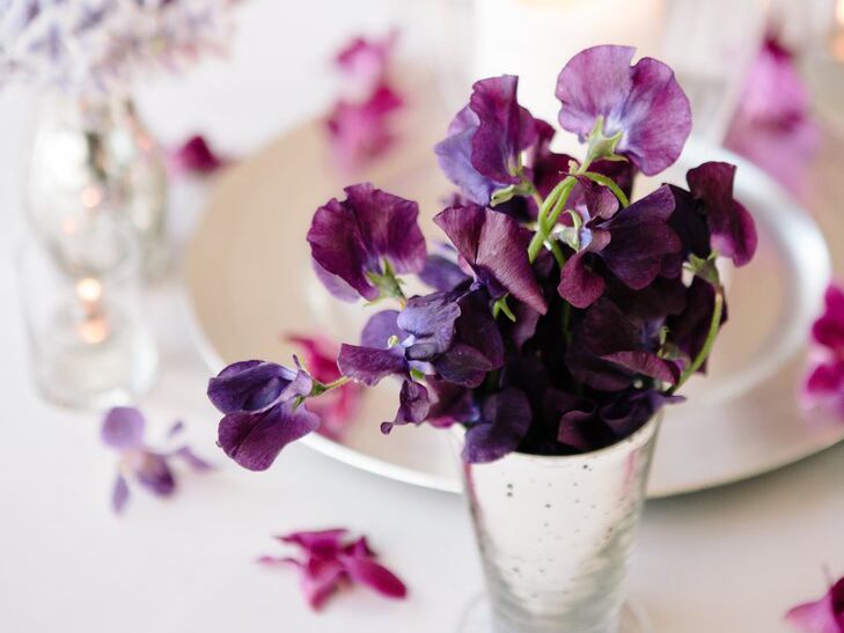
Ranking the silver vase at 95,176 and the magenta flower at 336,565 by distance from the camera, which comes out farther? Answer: the silver vase
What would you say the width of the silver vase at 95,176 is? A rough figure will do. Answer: 6cm
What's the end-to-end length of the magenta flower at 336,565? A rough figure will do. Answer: 5cm
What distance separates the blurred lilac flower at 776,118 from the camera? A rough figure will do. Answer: 87cm
